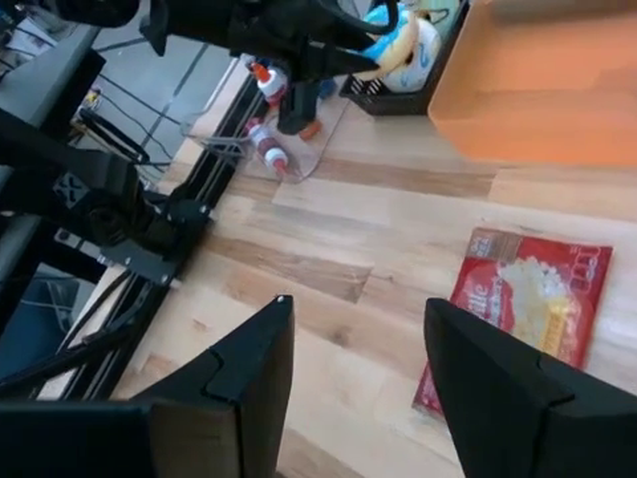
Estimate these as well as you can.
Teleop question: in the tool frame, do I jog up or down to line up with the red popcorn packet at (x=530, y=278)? down
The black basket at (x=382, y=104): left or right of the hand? right
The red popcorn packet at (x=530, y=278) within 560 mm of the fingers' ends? Yes
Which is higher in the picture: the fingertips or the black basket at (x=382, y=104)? The black basket at (x=382, y=104)
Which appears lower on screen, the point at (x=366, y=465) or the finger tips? The point at (x=366, y=465)
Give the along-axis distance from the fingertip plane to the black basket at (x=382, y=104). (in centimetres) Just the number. 41.8
